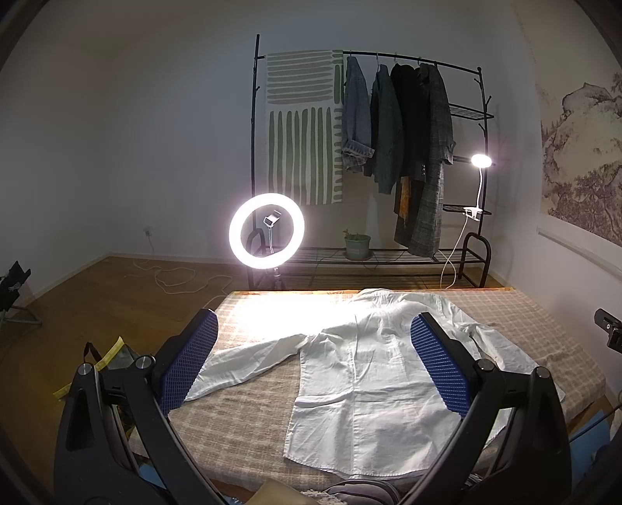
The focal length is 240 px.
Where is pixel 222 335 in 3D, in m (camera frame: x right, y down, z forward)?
(-0.243, 0.236, 0.577)

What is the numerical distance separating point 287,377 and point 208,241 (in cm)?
162.5

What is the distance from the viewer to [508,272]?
4.378 feet

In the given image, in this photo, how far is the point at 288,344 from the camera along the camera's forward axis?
1.677ft

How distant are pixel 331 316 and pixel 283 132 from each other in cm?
86.3

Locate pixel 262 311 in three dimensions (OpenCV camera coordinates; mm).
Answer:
(-154, 192, 688)

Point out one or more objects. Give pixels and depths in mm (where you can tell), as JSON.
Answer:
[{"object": "clip lamp", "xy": [481, 160], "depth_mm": 905}, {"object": "plaid-covered bed", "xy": [248, 424], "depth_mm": 329}, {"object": "white long-sleeved shirt", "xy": [361, 373], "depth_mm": 437}, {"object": "black clothes rack", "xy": [365, 53], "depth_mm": 899}, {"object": "lit ring light", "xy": [267, 230]}, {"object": "bag", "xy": [109, 353]}]

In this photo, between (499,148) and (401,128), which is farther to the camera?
(499,148)

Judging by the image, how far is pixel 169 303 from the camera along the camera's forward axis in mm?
1410

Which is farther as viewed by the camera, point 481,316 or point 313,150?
point 313,150

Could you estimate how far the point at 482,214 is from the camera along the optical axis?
114.0 centimetres

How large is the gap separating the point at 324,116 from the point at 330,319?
0.913 m

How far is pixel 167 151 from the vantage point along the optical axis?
62.31 inches

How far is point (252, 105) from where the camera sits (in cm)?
102.3

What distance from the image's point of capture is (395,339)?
52.0 cm

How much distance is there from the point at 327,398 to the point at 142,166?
2.229m

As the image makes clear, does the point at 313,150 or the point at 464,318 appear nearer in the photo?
the point at 464,318

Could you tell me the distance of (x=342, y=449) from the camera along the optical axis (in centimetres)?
27.6
